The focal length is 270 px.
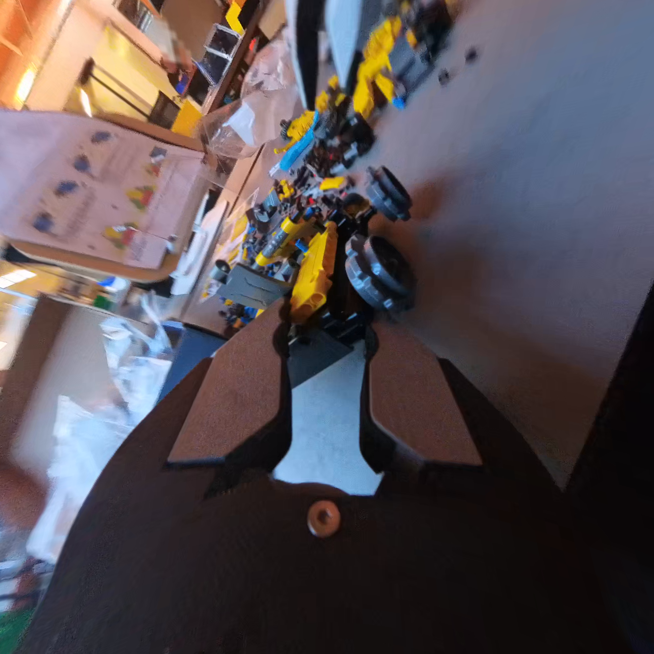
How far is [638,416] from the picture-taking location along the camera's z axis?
0.089m

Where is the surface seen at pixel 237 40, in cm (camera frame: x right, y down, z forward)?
(-50.8, -163.4, 156.4)

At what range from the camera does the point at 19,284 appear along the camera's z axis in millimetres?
4735

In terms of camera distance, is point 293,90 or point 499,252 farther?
point 293,90

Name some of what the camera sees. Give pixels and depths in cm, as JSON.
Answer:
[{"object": "table", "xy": [513, 177], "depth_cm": 15.0}, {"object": "model", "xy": [315, 269], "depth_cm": 12.7}]

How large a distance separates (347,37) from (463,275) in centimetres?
12.4

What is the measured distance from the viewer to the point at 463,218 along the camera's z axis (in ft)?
0.535

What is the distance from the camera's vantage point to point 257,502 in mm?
52

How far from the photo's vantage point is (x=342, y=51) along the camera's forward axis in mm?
128

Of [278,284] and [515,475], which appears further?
[278,284]

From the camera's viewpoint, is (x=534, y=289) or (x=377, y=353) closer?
(x=377, y=353)

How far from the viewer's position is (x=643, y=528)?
0.265 feet

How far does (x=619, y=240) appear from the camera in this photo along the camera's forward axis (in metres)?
0.108

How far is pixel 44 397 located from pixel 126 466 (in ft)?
2.124

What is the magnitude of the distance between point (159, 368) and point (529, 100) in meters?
0.419

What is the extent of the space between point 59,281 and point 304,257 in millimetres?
6108

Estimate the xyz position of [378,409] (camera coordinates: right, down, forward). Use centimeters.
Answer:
(1.4, 2.3, 7.5)

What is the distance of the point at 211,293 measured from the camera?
46.0 centimetres
